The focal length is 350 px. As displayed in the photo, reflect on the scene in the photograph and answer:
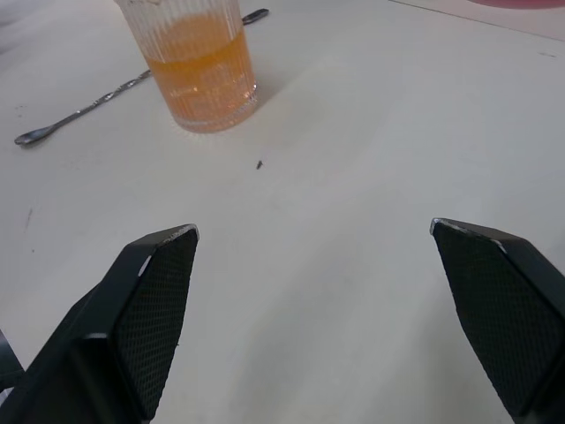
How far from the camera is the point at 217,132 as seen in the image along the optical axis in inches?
9.98

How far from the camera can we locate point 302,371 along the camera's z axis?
0.492ft

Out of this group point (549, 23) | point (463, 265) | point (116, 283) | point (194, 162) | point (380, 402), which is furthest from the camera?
point (549, 23)

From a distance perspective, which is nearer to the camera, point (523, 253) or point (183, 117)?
point (523, 253)

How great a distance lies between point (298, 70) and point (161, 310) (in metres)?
0.252

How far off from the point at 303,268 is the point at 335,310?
0.089 feet

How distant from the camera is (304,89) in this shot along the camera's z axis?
0.881ft

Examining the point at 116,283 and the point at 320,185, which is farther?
the point at 320,185

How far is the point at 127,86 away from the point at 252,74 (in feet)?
0.410

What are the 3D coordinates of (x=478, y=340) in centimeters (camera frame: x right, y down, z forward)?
(4.6, 3.1, 8.0)

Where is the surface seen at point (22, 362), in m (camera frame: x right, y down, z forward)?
(-0.128, 0.076, 0.169)

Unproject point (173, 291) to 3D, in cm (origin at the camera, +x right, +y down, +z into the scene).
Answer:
(-2.5, 1.9, 8.1)

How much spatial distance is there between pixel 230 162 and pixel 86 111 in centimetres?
14.6

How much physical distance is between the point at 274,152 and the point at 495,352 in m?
0.182

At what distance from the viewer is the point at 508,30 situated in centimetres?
28.2

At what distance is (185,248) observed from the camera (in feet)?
0.291

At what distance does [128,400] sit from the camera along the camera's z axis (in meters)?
0.062

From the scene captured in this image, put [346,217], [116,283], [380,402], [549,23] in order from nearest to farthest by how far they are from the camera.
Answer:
[116,283] < [380,402] < [346,217] < [549,23]

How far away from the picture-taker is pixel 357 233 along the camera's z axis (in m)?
0.187

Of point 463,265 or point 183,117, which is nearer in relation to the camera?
point 463,265

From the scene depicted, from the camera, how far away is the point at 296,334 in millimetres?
159

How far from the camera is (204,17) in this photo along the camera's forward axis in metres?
0.193
